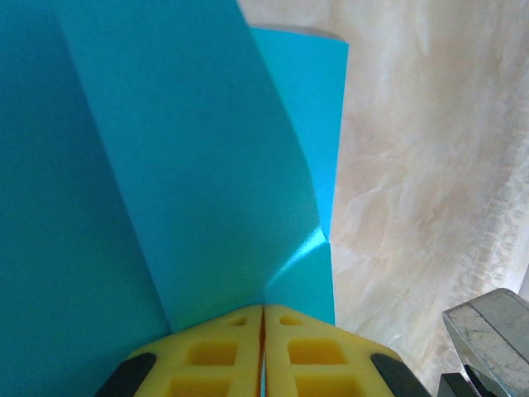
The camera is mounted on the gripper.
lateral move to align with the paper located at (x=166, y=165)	18 millimeters to the left
